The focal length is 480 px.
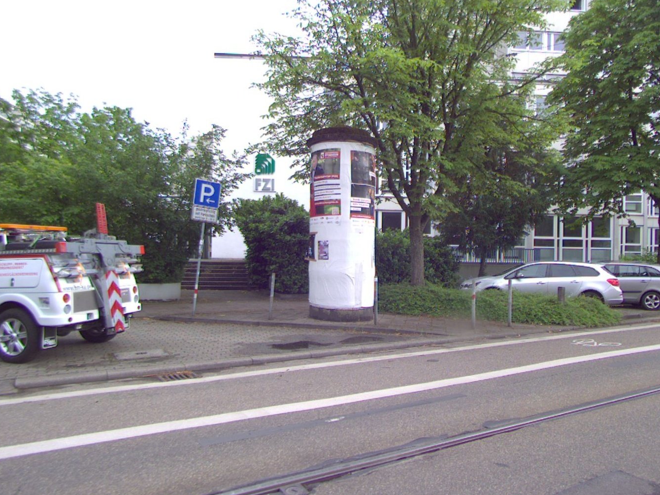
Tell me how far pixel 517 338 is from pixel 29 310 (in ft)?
26.6

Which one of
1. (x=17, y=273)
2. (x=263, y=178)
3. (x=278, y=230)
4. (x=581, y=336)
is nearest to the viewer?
(x=17, y=273)

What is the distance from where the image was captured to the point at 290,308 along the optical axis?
12405 millimetres

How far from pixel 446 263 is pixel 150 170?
1186 cm

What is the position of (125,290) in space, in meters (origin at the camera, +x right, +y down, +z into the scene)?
(-3.29, 0.67, 7.83)

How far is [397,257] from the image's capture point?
717 inches

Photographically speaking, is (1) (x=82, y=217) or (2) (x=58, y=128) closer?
(1) (x=82, y=217)

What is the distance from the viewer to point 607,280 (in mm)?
13994

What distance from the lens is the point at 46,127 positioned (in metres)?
38.2

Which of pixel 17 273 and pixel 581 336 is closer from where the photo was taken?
pixel 17 273

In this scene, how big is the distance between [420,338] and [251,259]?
9.13m

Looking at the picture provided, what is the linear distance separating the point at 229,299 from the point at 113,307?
695 centimetres

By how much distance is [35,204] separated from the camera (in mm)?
12184

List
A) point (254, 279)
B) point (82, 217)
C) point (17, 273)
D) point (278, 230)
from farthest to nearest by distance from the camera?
point (254, 279) > point (278, 230) > point (82, 217) > point (17, 273)

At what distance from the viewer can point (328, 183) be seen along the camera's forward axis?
1082cm

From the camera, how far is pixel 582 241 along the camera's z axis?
2964 centimetres

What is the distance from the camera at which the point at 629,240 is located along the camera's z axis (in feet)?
122

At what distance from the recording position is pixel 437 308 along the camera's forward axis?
1225cm

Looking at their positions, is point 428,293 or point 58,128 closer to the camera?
point 428,293

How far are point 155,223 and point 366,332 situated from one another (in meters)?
6.80

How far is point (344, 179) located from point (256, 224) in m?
6.07

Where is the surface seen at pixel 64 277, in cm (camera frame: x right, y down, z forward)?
(-376, 40, 692)

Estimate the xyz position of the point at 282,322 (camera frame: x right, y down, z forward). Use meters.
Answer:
(-1.02, 1.54, 10.41)
